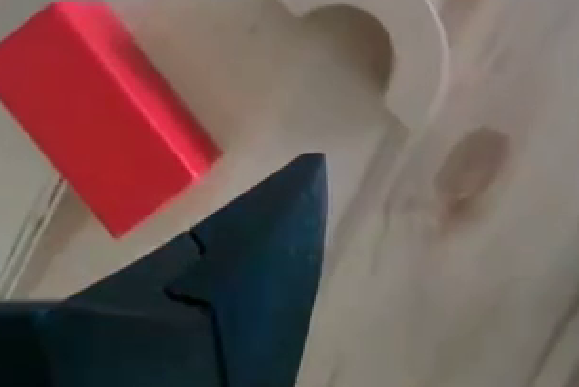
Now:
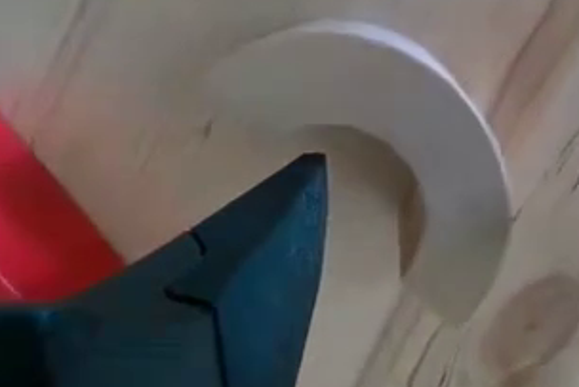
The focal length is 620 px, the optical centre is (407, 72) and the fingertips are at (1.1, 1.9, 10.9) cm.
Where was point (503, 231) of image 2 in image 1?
[448, 95]
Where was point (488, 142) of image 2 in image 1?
[439, 32]
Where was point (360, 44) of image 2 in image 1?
out of view
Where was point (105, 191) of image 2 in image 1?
[183, 67]
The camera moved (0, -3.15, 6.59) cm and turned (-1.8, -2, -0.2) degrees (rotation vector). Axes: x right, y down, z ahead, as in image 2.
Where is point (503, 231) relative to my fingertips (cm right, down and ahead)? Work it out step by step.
In image 1: (448, 95)
Lens distortion: small
Corrected for the turn = (448, 95) rotated by (1.8, 2, 0.2) degrees = (470, 76)
Parallax in y = 76 − 231 = -155 px
Pixels from centre = 76 − 72 = 4 px
Depth = (focal length × move down − pixels from centre × move ahead) / parallax = (620 × (-3.15) − 4 × 6.59) / (-155) = (-1953 − 26.36) / (-155) = -1979.36 / (-155) = 12.8 cm
Right of the camera = (x − centre x) × depth / focal length = (503 − 407) × 12.8 / 620 = 2.0 cm
Down from the camera = (y − centre y) × depth / focal length = (231 − 72) × 12.8 / 620 = 3.3 cm
Offset = (right, down, depth) − fingertips = (2.0, 3.3, 12.8) − (1.1, 1.9, 10.9) = (0.9, 1.4, 1.9) cm
Is that point where the fingertips would close? no
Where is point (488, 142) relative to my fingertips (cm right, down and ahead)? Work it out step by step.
In image 1: (439, 32)
Lens distortion: small
Corrected for the turn = (439, 32) rotated by (1.8, 2, 0.2) degrees = (461, 12)
Parallax in y = 12 − 142 = -130 px
Pixels from centre = 12 − 72 = -60 px
Depth = (focal length × move down − pixels from centre × move ahead) / parallax = (620 × (-3.15) − (-60) × 6.59) / (-130) = (-1953 − (-395.4)) / (-130) = -1557.6 / (-130) = 12.0 cm
Right of the camera = (x − centre x) × depth / focal length = (488 − 407) × 12.0 / 620 = 1.6 cm
Down from the camera = (y − centre y) × depth / focal length = (142 − 72) × 12.0 / 620 = 1.4 cm
Offset = (right, down, depth) − fingertips = (1.6, 1.4, 12.0) − (1.1, 1.9, 10.9) = (0.5, -0.5, 1.1) cm
Is that point where the fingertips would close? maybe
